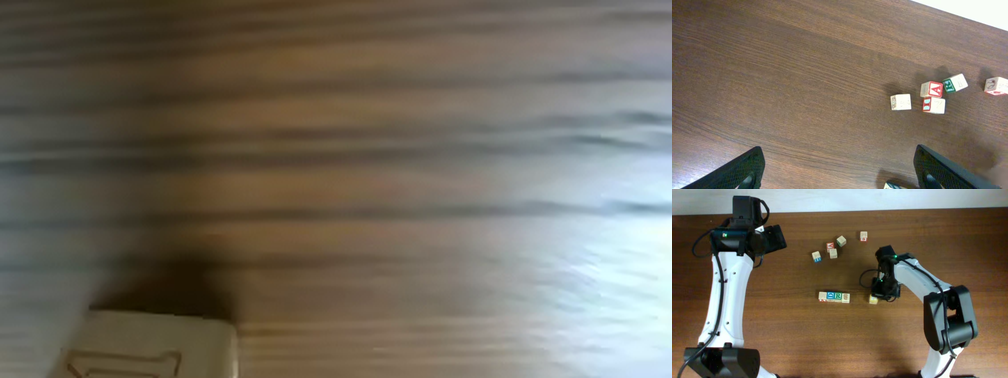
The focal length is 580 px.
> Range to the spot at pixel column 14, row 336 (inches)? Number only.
4.2
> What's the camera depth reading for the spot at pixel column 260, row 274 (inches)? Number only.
3.9
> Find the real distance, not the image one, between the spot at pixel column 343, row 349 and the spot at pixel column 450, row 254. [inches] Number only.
1.1
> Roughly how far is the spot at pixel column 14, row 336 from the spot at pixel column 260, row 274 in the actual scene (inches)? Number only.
2.1
